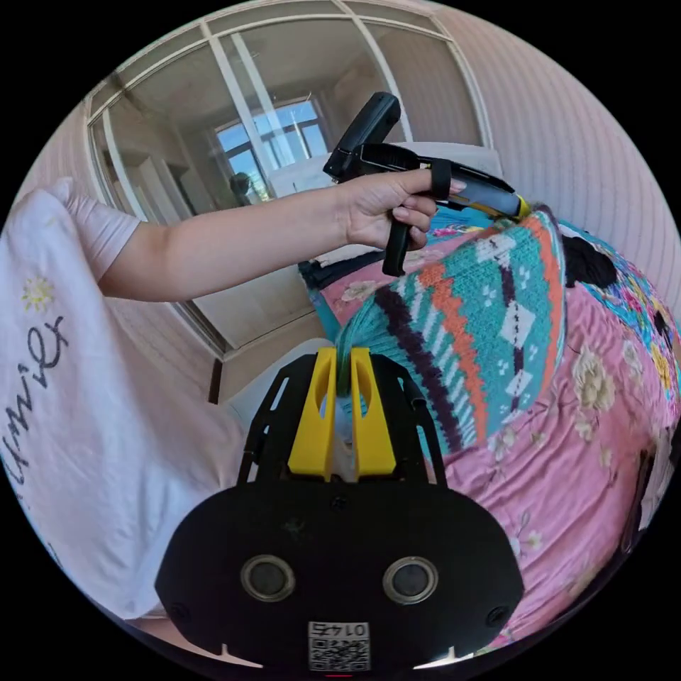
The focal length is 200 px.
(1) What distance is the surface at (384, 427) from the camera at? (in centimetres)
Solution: 7.1 centimetres from the camera.
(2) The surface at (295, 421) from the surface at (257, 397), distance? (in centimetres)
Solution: That's roughly 39.8 centimetres.
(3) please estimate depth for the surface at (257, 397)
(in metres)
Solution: Its depth is about 0.421 metres.
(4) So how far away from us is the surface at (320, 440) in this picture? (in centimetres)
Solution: The camera is 6.8 centimetres from the surface at (320, 440).
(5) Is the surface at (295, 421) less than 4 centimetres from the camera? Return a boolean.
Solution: False
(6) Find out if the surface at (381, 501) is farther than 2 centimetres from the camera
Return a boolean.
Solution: True
